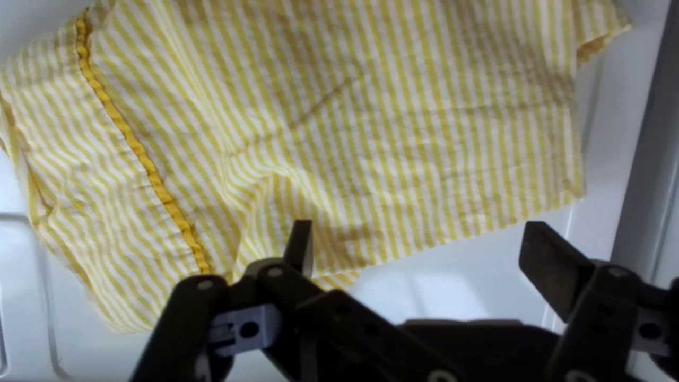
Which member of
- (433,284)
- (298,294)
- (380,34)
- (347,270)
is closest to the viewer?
(298,294)

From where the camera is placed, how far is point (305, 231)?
144 mm

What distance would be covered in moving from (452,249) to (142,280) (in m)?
0.22

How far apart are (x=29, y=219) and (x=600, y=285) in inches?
12.46

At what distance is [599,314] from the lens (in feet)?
0.29

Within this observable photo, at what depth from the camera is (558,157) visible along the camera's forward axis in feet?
0.81

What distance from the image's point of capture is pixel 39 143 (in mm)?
243

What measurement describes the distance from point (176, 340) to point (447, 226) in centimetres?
19.8

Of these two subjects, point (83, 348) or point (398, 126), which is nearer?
point (398, 126)

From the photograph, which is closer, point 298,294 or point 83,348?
point 298,294

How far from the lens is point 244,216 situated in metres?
0.27

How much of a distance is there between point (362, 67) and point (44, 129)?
198 millimetres

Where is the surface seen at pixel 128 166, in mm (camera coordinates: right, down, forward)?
(-135, -17, 245)

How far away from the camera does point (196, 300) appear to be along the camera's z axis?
0.10m

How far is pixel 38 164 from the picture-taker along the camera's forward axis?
0.25m

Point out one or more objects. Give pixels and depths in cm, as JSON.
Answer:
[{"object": "yellow towel", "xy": [402, 117], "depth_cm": 23.7}]

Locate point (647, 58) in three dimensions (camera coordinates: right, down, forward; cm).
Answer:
(20.0, -8.8, 25.6)

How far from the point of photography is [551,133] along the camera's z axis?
0.791 ft
